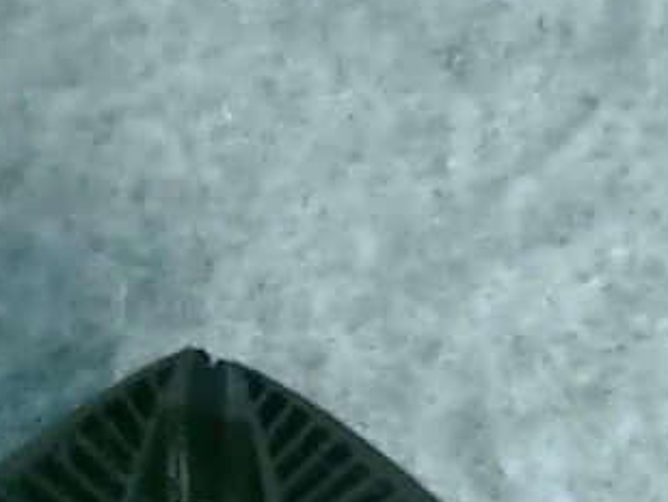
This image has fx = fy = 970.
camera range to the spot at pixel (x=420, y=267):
15 cm
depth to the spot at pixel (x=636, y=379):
15 cm
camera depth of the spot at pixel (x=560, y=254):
15 cm
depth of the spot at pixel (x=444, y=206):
15 cm
